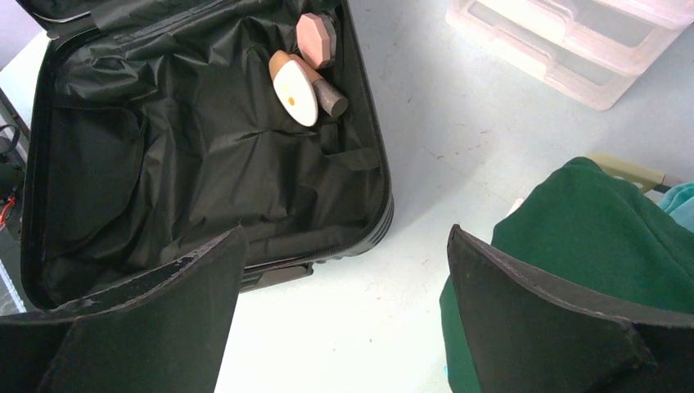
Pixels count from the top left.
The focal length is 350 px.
Checking: how far is point 340,49 from my camera right now? Round it. Tell me briefly.
Somewhere near 43 centimeters.

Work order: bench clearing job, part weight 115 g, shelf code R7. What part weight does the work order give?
115 g

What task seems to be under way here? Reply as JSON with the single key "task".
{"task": "packing or unpacking a suitcase"}

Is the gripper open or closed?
The gripper is open, with a wide gap between its two dark fingers.

Which is closer to where the photo was taken from, the luggage near 205,147 or point 660,303? Answer in a sentence.
Point 660,303 is the nearer one.

In this picture, how far from the camera is point 642,136? Round it. Answer in a sentence.
It's 38 centimeters away.

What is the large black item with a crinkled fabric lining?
It is an open suitcase.

